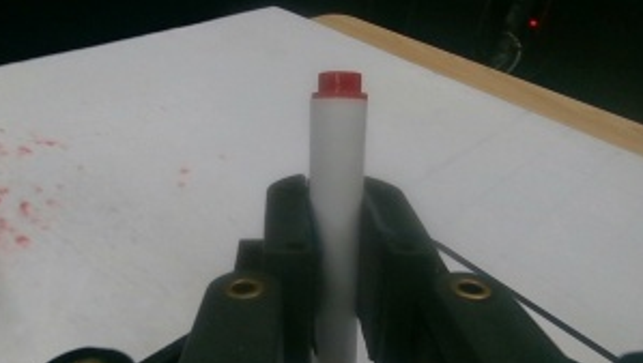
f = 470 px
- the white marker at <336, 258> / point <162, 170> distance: 17.2 cm
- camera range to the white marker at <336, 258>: 9.4 cm
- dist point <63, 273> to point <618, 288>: 23.2 cm
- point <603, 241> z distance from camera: 23.1 cm
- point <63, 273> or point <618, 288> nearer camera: point <63, 273>
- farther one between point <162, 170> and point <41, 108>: point <41, 108>
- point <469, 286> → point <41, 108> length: 29.1 cm
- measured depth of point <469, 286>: 7.5 cm
